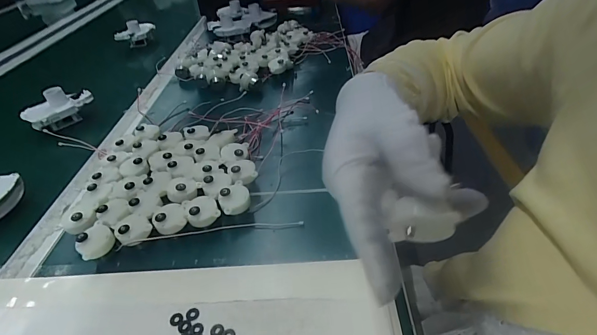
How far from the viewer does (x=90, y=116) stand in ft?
1.888

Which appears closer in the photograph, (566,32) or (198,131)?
(566,32)

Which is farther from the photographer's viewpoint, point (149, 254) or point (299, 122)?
point (299, 122)

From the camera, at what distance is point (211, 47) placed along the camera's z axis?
68.3cm

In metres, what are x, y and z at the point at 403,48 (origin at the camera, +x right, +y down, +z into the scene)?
(0.114, -0.130, 0.372)

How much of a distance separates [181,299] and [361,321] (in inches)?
6.09

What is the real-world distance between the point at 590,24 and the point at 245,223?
0.323 metres

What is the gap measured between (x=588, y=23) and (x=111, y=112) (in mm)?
978

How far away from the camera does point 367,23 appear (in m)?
1.104

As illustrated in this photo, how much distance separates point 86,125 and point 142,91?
0.107 m

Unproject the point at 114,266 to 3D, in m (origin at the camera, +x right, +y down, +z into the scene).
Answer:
(-0.179, 0.096, 0.332)

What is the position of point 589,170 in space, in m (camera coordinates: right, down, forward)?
(0.177, 0.002, 0.208)

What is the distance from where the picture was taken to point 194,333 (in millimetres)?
273

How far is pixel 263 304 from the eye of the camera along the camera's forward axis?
0.288 meters

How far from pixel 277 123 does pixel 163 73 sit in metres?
0.306

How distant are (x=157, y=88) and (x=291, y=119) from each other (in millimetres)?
277

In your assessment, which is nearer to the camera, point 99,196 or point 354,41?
point 99,196

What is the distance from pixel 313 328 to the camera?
0.266m

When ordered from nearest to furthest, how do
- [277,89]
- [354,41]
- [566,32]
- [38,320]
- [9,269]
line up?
1. [566,32]
2. [38,320]
3. [9,269]
4. [277,89]
5. [354,41]

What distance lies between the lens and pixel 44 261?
34.2 cm

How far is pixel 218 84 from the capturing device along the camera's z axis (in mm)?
588

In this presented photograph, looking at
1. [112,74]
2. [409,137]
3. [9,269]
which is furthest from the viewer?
[112,74]

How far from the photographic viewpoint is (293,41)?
0.695 meters
